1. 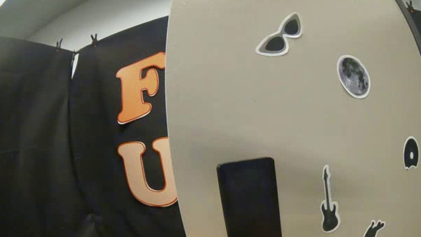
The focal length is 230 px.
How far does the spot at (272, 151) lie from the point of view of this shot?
14.2 cm.
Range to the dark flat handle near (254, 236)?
12.0 cm.
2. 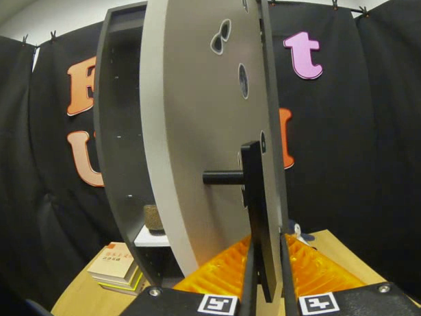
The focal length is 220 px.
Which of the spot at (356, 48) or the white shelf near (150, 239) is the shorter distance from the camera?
The white shelf near (150, 239).
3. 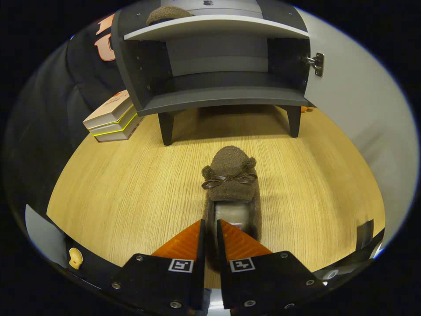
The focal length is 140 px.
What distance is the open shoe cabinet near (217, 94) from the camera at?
24.4 cm.
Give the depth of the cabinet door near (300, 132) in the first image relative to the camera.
14.8 cm.
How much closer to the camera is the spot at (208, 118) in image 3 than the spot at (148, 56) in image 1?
33.8 cm.
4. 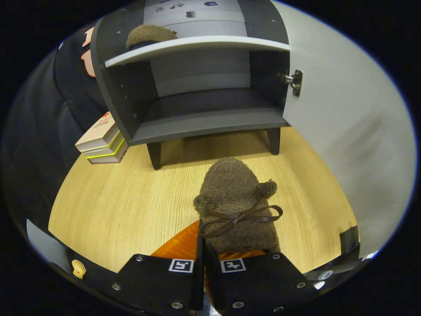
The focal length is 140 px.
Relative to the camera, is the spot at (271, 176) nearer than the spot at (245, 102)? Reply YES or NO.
YES.
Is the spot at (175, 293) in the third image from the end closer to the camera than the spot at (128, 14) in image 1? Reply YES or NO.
YES.
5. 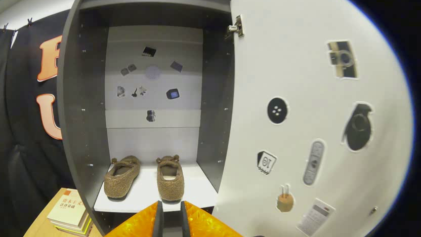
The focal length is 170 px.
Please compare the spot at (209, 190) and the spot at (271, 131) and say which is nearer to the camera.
The spot at (271, 131).
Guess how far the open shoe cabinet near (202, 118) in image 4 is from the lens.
29.3 cm.
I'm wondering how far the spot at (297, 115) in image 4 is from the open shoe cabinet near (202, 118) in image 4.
18.9 cm.
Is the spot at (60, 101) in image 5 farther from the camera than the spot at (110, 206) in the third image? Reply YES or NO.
NO.
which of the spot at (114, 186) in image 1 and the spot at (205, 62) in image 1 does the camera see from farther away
The spot at (114, 186) in image 1.
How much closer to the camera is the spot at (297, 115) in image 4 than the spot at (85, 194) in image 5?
4.2 cm.
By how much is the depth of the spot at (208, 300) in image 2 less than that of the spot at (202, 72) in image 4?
35.0 cm.
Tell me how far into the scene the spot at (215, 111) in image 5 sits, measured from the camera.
49.0 cm.
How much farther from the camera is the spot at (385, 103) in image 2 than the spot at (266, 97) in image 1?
62.7 cm.
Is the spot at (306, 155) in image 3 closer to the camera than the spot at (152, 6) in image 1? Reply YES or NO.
YES.
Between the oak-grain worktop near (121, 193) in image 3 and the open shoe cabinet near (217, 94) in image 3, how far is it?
29.5 cm.
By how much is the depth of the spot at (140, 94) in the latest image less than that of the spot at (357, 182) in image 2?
36.8 cm.
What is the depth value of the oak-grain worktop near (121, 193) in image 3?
24.9 cm.
